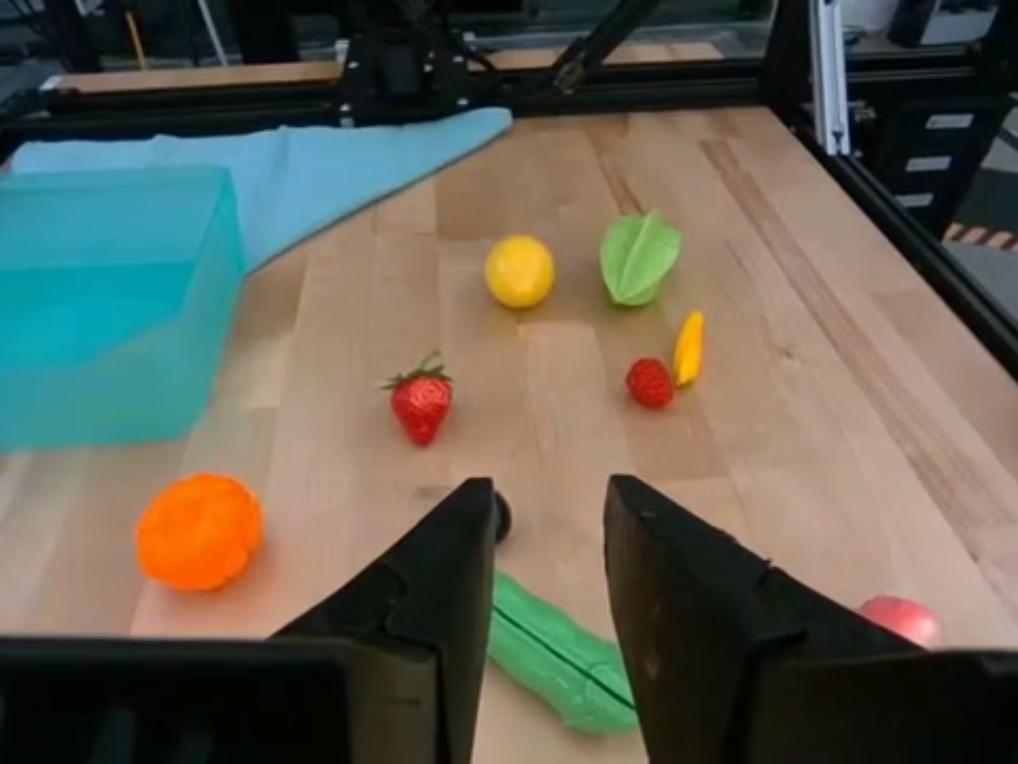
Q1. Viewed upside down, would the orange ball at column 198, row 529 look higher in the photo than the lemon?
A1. yes

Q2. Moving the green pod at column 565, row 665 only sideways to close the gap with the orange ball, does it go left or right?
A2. left

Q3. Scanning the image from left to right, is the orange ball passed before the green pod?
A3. yes

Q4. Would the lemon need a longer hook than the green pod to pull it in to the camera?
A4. yes

